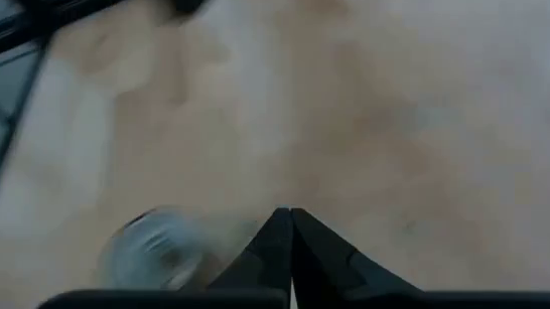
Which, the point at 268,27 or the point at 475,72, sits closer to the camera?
the point at 475,72

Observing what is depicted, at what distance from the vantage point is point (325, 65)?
0.278m

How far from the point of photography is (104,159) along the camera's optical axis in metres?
0.281

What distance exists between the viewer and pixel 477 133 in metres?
0.205

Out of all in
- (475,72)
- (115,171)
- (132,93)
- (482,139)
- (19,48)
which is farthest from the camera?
(19,48)

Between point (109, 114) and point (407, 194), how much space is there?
11.10 inches

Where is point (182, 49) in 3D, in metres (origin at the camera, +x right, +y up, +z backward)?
(-0.101, 0.114, -0.355)

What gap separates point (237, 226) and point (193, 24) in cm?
27.4

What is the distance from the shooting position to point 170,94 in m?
0.312

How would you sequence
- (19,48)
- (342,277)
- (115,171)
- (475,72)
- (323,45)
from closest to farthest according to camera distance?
(342,277)
(475,72)
(115,171)
(323,45)
(19,48)

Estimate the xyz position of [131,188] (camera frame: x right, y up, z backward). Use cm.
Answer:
(-11.3, -2.7, -25.1)

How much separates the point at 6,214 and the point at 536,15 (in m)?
0.456

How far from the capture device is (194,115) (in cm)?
28.5

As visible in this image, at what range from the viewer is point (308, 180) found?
0.705 ft

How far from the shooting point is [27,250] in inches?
9.49

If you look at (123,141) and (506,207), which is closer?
(506,207)

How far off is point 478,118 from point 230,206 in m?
0.168

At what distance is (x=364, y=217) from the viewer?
0.625 ft

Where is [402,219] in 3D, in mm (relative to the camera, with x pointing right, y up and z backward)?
(71, -37, -185)

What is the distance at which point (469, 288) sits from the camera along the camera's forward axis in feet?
0.516

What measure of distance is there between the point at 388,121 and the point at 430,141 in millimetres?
31

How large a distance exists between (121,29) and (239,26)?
0.186 metres

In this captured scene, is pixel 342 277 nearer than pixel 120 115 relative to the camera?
Yes
